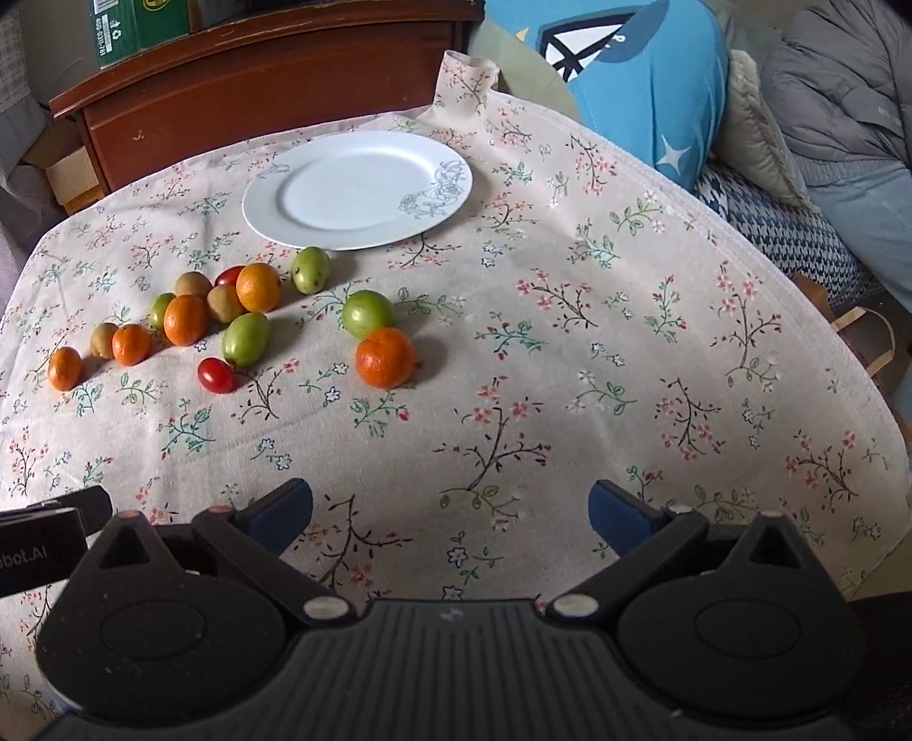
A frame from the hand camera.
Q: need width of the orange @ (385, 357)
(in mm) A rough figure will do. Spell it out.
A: Thirty-three millimetres.
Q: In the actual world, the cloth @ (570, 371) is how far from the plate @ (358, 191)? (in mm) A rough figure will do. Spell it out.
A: Two hundred forty-four millimetres.
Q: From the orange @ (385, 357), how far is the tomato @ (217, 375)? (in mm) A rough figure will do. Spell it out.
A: One hundred one millimetres.
